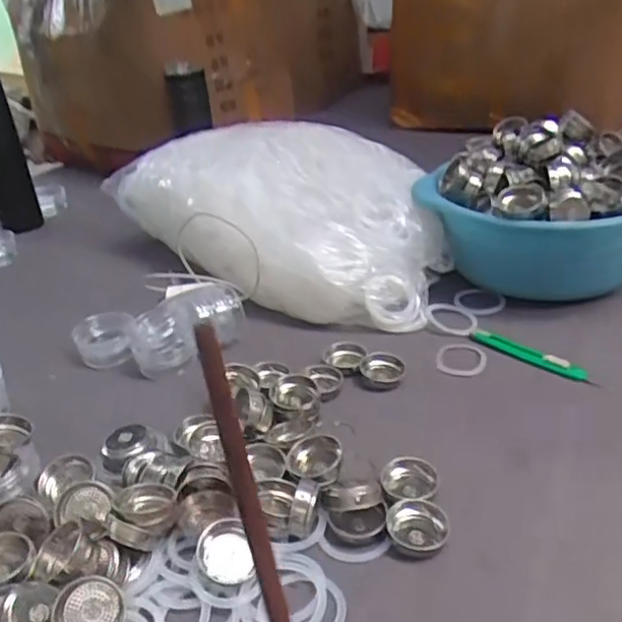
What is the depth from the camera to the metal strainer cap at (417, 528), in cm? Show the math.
Edge pixels: (386, 525), (449, 526)
Actual size across the view: about 4.6 cm
Size in pixels = sqrt((449 - 386)^2 + (526 - 525)^2) = 63 px
Focal length: about 650 px
Depth = focal length * actual size / size in pixels = 650 * 4.6 / 63 = 47.5 cm
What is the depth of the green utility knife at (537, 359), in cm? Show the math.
Edge pixels: (470, 334), (589, 378)
Actual size across the view: about 12.9 cm
Size in pixels = sqrt((589 - 470)^2 + (378 - 334)^2) = 127 px
Depth = focal length * actual size / size in pixels = 650 * 12.9 / 127 = 66.0 cm
